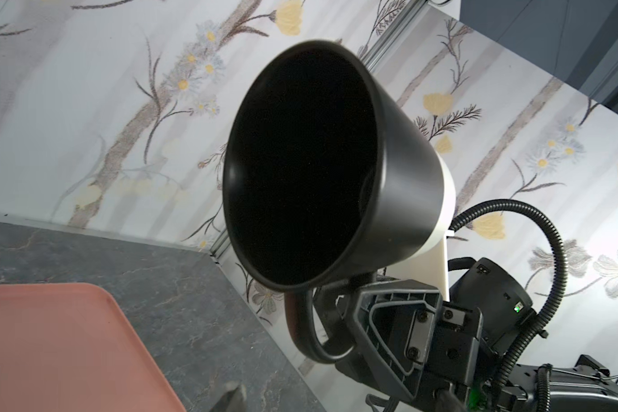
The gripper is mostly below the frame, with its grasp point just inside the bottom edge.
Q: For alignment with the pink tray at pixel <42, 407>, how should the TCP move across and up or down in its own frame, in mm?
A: left 309 millimetres, down 207 millimetres
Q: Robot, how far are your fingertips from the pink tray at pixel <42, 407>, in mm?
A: ~399 millimetres
